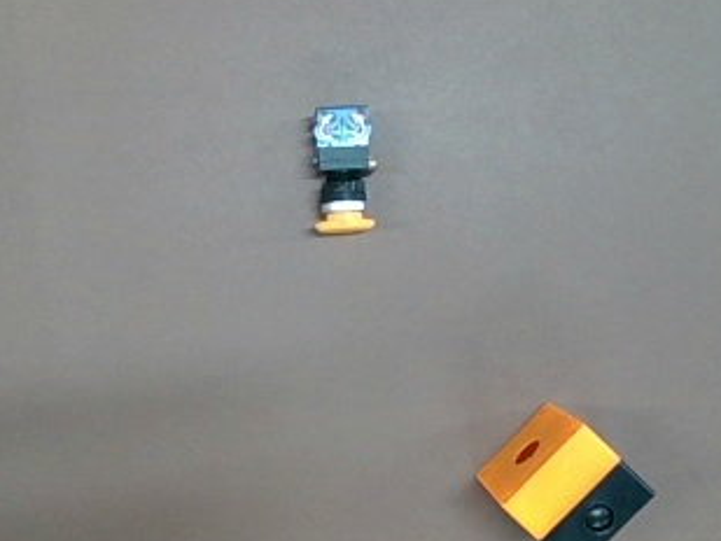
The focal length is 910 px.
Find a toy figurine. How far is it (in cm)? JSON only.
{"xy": [339, 127], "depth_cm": 56.7}
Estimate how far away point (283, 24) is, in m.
0.58
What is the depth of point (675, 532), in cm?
63.4
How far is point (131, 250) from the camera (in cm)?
60.6
